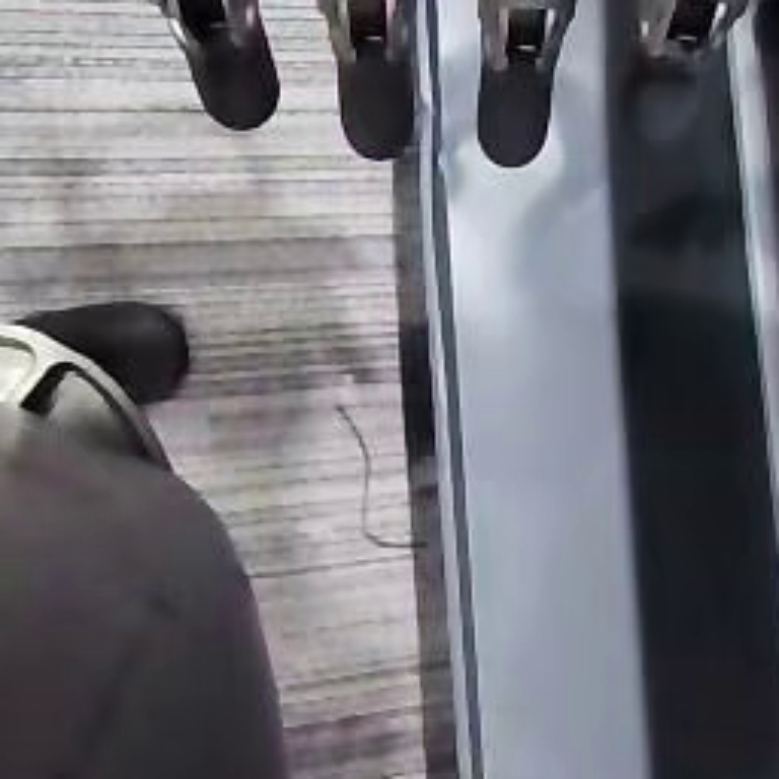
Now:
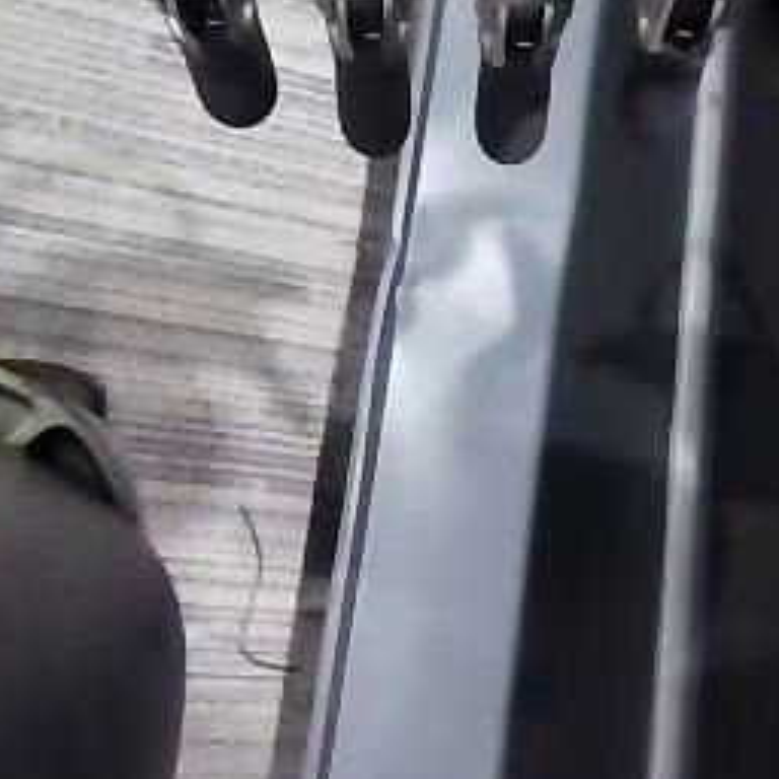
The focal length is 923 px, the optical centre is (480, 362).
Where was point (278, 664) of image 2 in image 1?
[404, 543]
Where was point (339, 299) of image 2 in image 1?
[384, 183]
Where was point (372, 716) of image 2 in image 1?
[502, 576]
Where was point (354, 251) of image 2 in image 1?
hidden
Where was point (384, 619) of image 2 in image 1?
[495, 484]
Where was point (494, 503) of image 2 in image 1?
[581, 353]
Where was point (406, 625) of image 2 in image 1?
[517, 486]
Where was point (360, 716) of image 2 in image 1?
[491, 578]
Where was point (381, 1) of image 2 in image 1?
on the gripper
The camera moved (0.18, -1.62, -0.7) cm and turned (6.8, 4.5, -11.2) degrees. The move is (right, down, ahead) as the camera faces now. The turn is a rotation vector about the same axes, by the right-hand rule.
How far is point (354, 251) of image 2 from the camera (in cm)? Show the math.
Match in image 1: hidden, so can't triangulate
Depth by eye ≈ 61.1 cm
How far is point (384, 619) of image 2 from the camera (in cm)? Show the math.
Match in image 1: (495, 484)
Lens distortion: small
With the camera's turn undone = (495, 484) rotated by (-6.8, -4.5, 11.2) degrees = (387, 591)
Parallax in y = 591 - 619 = -28 px
Pixels from centre = 591 - 362 = 229 px
Depth = (focal length × move down - pixels from centre × move ahead) / parallax = (923 × (-1.62) - 229 × (-0.7)) / (-28) = (-1495.26 - (-160.3)) / (-28) = -1334.96 / (-28) = 47.7 cm
